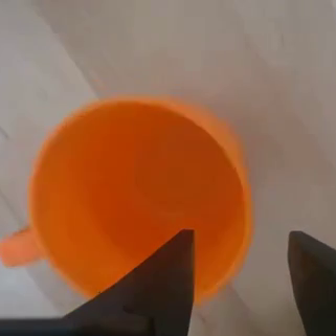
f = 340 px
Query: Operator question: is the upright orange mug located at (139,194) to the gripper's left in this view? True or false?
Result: true
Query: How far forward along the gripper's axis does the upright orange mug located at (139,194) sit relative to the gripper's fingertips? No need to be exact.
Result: Approx. 10 cm.
